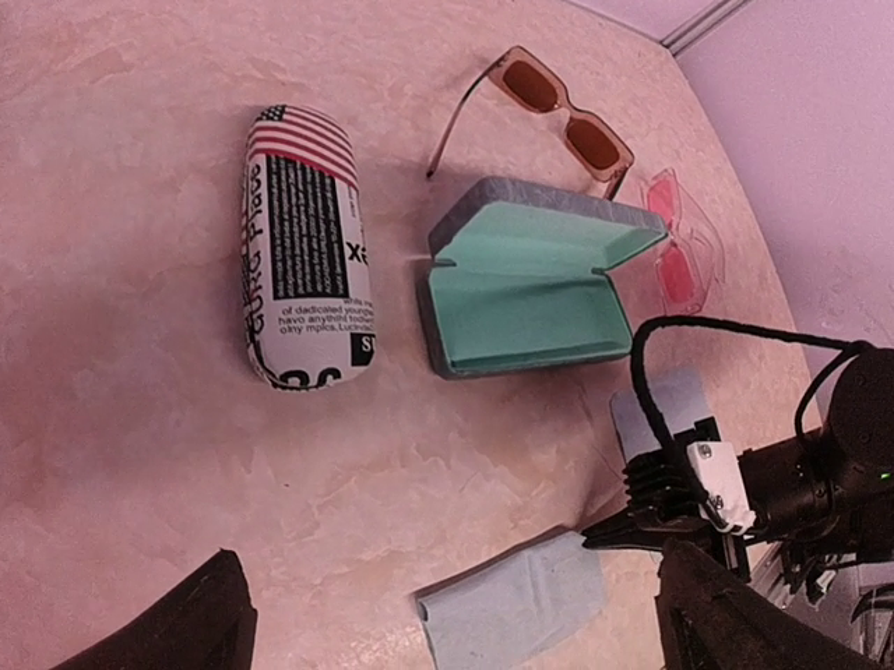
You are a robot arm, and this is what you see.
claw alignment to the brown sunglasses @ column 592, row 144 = 5.0 inches right, 2.5 inches up
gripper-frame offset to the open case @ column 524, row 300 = 2.0 inches right, 1.3 inches down, 9.3 inches forward
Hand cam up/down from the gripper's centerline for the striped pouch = Up
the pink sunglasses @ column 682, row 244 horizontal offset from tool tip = 8.4 inches right
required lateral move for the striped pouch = Left
